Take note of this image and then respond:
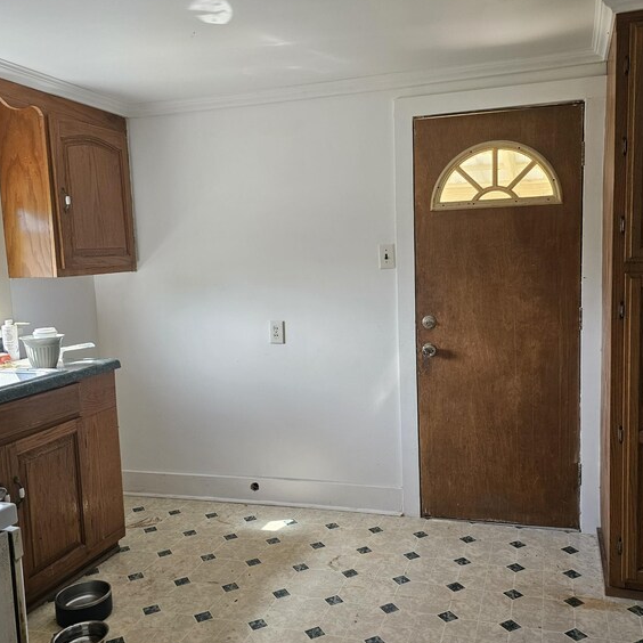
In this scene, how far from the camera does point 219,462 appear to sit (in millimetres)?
3667

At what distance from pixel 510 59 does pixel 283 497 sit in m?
2.48

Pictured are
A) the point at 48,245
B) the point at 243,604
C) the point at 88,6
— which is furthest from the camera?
the point at 48,245

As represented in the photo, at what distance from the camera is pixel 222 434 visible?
12.0 ft

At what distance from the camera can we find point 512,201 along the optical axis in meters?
3.00

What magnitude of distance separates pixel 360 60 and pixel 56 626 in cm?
261

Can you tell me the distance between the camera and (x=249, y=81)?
10.2ft

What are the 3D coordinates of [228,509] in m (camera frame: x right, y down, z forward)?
(-0.51, 1.03, 3.54)

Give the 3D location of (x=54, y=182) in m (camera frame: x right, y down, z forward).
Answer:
(-1.22, -0.63, 3.00)

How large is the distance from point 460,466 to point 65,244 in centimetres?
219

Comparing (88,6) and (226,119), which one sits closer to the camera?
(88,6)

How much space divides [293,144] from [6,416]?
187 centimetres

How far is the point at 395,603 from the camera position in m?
2.49

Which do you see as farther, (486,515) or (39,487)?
(486,515)

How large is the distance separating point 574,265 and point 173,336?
2.16 metres

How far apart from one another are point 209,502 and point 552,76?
2810mm

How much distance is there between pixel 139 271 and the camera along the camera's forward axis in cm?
369

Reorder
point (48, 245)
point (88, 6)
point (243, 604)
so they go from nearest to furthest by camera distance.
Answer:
point (88, 6), point (243, 604), point (48, 245)

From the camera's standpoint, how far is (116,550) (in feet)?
10.0

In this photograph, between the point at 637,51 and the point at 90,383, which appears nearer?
the point at 637,51

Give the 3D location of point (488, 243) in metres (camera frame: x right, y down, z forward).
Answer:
(0.79, -0.37, 3.05)

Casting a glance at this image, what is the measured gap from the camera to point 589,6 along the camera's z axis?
2.29 metres

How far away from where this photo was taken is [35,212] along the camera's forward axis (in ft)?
9.96
